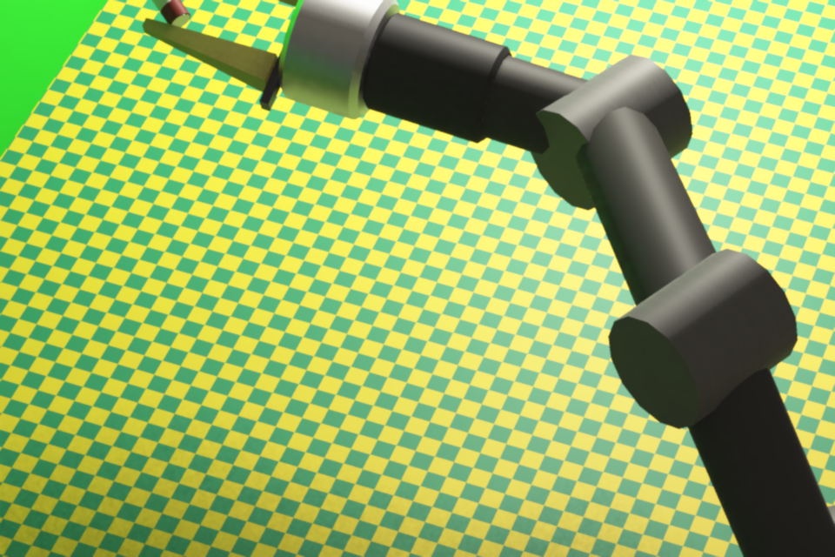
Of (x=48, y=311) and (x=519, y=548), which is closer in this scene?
(x=519, y=548)

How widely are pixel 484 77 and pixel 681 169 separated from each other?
29.6cm

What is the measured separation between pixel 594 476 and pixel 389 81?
27.2 cm

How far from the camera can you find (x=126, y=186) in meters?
1.980

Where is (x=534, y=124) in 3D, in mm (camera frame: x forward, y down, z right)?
(1732, -88, 67)

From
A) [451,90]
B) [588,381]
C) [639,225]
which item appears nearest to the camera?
[639,225]

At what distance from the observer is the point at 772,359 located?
1.524 m

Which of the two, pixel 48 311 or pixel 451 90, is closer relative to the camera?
pixel 451 90

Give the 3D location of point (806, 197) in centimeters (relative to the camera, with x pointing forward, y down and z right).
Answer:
(197.4, -5.3, 25.5)

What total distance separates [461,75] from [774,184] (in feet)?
1.079

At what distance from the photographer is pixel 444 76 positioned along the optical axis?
173.7 cm

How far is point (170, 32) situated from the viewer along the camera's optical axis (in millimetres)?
1786

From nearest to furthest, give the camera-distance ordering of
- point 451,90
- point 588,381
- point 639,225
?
point 639,225, point 451,90, point 588,381

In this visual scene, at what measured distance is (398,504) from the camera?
1.796 metres

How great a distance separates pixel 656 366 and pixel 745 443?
0.202 feet

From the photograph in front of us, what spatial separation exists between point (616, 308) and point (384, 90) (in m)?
0.249

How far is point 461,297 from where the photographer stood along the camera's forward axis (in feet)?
6.274

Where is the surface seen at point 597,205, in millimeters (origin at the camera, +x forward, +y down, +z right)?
(1664, -40, 99)

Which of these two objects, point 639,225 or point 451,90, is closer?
point 639,225

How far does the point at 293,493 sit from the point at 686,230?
34.3cm

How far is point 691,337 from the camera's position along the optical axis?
1491 mm

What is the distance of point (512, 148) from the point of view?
2006 mm

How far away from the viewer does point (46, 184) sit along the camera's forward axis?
1.981 m
